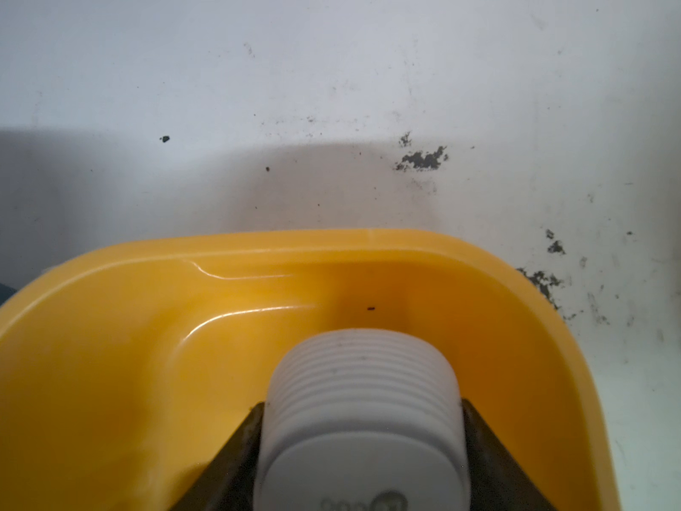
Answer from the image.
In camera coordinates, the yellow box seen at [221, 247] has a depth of 0.080 m.
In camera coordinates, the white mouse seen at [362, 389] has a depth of 0.069 m.
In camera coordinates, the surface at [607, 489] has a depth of 0.065 m.
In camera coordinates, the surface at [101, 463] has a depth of 0.109 m.
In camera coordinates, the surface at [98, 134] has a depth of 0.160 m.
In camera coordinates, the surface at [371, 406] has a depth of 0.067 m.
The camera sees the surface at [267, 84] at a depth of 0.162 m.
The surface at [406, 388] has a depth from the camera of 0.070 m.
